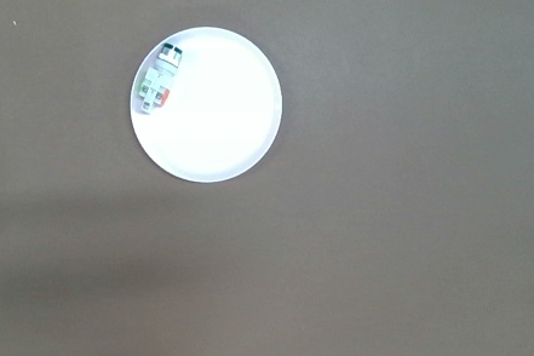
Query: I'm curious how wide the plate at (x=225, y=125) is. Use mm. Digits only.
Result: 186
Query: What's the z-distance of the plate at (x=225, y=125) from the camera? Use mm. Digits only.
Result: 587
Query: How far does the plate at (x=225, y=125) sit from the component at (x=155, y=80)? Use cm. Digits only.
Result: 10.4
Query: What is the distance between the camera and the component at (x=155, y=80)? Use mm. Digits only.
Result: 543
